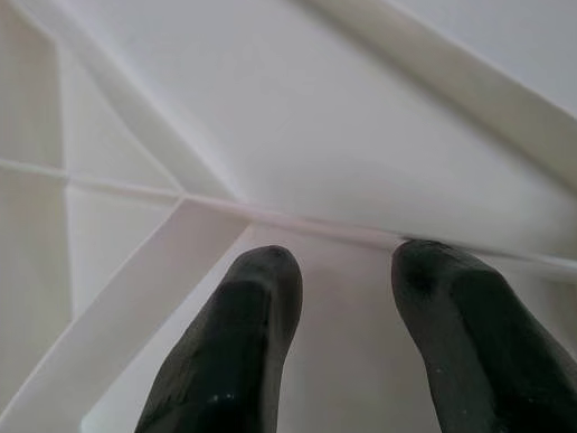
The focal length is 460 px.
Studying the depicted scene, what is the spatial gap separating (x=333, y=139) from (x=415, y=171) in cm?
2.6

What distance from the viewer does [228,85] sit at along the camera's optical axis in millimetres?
151

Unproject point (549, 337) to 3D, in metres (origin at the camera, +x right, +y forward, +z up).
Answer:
(0.037, 0.062, -0.017)

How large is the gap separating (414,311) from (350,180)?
48 mm

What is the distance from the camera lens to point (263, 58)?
5.88 inches

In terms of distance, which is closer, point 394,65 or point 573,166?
point 573,166

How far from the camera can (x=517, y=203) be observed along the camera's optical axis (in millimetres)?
109

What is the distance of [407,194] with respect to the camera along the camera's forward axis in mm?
120

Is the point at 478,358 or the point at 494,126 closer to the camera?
the point at 478,358

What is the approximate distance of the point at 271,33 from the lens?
0.493 feet

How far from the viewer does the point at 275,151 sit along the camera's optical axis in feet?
0.466

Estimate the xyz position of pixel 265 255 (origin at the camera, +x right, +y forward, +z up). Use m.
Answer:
(-0.004, 0.089, -0.008)

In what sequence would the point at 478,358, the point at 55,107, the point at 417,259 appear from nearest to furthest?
the point at 478,358 < the point at 417,259 < the point at 55,107

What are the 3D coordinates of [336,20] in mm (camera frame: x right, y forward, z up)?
(15, 141, 60)

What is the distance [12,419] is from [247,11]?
0.148 metres

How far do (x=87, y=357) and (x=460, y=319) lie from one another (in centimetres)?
11.7

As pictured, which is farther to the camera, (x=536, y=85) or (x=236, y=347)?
(x=536, y=85)

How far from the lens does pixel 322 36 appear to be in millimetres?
142

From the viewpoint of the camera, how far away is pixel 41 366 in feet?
0.458

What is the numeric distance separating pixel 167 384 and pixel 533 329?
0.052 meters

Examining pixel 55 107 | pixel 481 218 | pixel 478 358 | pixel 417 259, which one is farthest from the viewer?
pixel 55 107

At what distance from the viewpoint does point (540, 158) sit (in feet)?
0.348

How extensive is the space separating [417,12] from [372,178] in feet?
0.150
